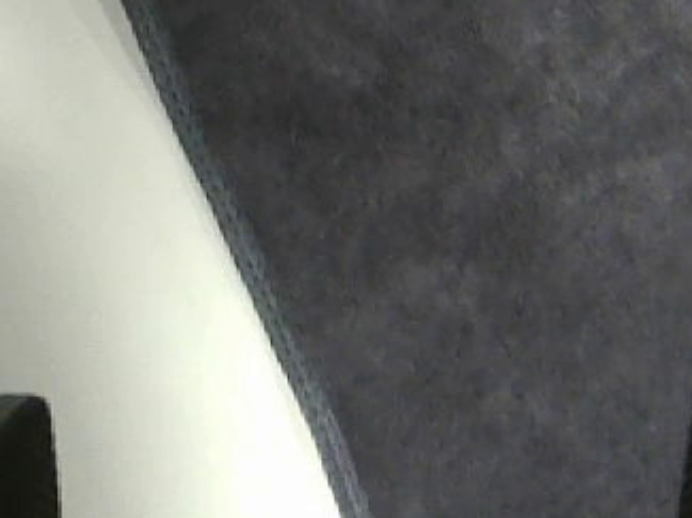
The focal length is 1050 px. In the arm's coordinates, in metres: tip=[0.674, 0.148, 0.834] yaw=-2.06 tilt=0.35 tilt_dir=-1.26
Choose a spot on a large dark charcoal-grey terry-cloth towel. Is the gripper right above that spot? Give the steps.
Large dark charcoal-grey terry-cloth towel: at (614, 67)
Where the gripper would land: (242, 289)
Error right in the picture ≈ 0.085 m
Error up in the picture ≈ 0.047 m
Picture right, in the arm's axes = (cos(yaw), sin(yaw)) = (cos(-2.06), sin(-2.06)) = (-0.470, -0.883)
Picture up, in the arm's axes = (-sin(yaw), cos(yaw)) = (0.883, -0.470)
Move = error right * picture right + error up * picture up = 0.085 * (-0.470, -0.883) + 0.047 * (0.883, -0.470) = (0.002, -0.097) m
Target = tip + move = (0.674, 0.148) + (0.002, -0.097) = (0.676, 0.051) m
Length of the move = sqrt(0.002^2 + (-0.097)^2) = 0.097 m
Lined up (within 0.02 m)? 0.097 >= 0.02, so no
